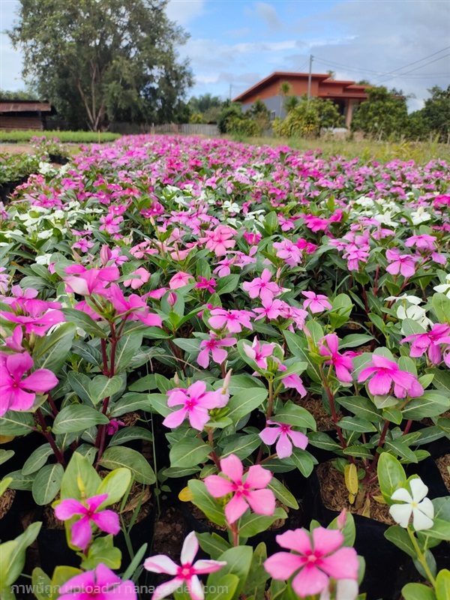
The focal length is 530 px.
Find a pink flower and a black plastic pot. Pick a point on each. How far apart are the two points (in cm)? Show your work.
Pink flower: at (242, 488), depth ~ 34.4 cm
Black plastic pot: at (70, 558), depth ~ 48.6 cm
Offset in the image plane ~ 19.3 cm
Depth offset = 48.6 - 34.4 = 14.2 cm
Straight-line distance = sqrt(offset in the image plane**2 + depth offset**2) = sqrt(19.3**2 + 14.2**2) = 24.0 cm
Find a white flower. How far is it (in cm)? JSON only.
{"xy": [413, 506], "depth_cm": 36.4}
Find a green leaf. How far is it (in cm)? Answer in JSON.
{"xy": [128, 463], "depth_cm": 47.2}
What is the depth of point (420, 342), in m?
0.470
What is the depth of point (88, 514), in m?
0.334
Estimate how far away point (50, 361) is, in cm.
44.1
